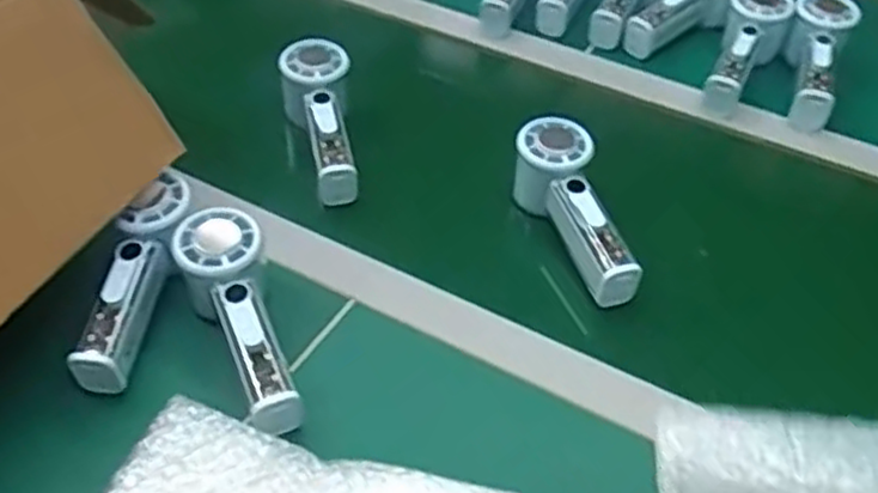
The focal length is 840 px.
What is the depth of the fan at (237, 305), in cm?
54.9
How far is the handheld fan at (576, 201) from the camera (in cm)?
63.6
